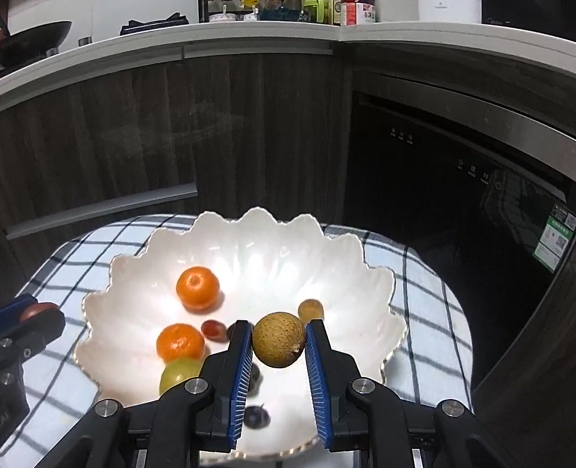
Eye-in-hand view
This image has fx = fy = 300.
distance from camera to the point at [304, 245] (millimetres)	340
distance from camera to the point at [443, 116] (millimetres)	442
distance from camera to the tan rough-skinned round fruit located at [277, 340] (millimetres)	110
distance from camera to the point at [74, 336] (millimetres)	265
